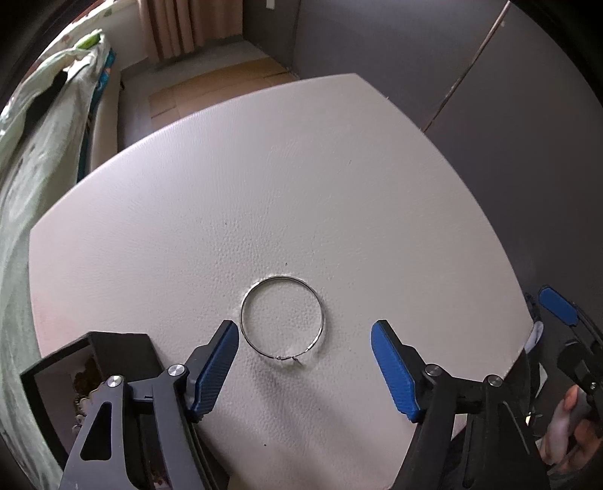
what depth is the point at (390, 218) at Answer: about 6.3 in
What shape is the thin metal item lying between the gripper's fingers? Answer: It is a round, open ring.
Estimate how far from the lens the point at (196, 314) is. Answer: about 5.1 in
what depth is the white table at (225, 181) at Answer: about 6.1 in
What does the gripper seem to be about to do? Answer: Pick up a thin metal ring
What's the distance to the point at (158, 321) from the camera position? Answer: about 4.9 in
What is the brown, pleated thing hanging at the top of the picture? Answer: A curtain
